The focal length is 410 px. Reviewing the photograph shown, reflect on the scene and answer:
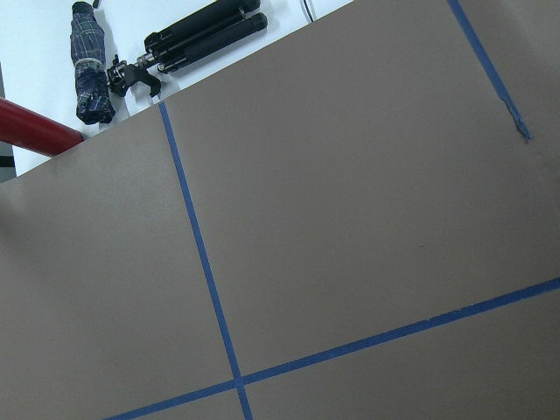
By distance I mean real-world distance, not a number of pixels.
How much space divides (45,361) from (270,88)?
502 millimetres

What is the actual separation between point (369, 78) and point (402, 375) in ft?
1.137

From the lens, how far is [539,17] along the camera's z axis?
1.474 ft

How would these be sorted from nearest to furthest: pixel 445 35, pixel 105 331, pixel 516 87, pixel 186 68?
pixel 516 87 → pixel 445 35 → pixel 105 331 → pixel 186 68

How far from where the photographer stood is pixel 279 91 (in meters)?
0.535

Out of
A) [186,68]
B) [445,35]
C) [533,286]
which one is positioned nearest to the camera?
[533,286]

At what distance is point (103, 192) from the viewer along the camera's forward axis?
23.50 inches

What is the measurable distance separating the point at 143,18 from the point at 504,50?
0.609 metres

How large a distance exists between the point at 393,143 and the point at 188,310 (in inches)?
12.99

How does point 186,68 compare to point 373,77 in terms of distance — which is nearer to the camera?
point 373,77

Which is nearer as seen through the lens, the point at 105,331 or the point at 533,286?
the point at 533,286

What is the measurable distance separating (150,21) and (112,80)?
0.141 metres

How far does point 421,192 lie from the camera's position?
1.509ft

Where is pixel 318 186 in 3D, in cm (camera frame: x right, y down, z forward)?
(4.6, -3.1, 49.9)

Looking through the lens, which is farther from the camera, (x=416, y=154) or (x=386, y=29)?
(x=386, y=29)

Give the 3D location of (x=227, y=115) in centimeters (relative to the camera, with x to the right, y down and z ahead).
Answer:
(-7.1, -13.3, 55.4)

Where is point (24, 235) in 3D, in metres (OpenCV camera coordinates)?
(-0.398, 0.036, 0.630)

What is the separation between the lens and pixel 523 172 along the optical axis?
1.413ft

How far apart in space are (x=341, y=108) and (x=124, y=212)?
333mm

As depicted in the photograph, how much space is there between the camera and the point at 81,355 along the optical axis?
1.859 feet

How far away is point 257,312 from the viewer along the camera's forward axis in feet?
1.635

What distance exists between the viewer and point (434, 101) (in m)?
0.471

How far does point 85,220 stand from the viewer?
59.9 centimetres
